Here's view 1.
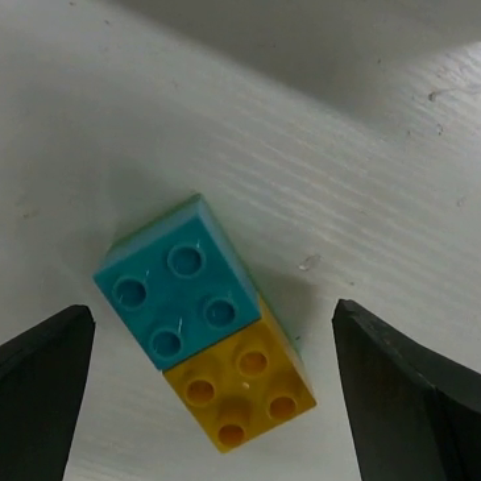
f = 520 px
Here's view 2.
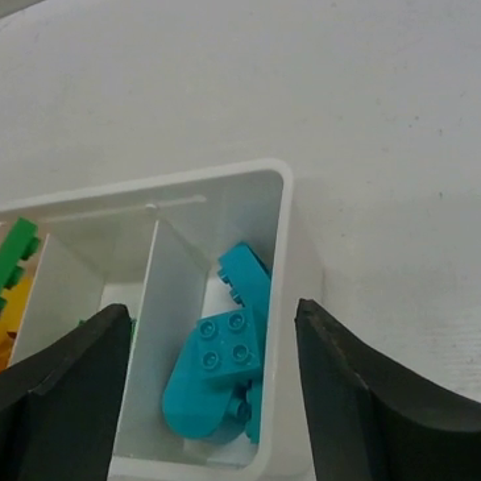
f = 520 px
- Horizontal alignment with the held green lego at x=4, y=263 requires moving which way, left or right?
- My answer: left.
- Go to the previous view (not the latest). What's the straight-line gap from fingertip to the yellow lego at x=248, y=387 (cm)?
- Close to 2.3 cm.
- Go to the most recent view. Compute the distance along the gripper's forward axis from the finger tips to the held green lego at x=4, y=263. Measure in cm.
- Estimated 6.0 cm.
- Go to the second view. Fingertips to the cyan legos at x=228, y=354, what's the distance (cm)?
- Around 10.7 cm, I'd say.
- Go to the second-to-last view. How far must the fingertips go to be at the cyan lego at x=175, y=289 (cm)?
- roughly 2.1 cm
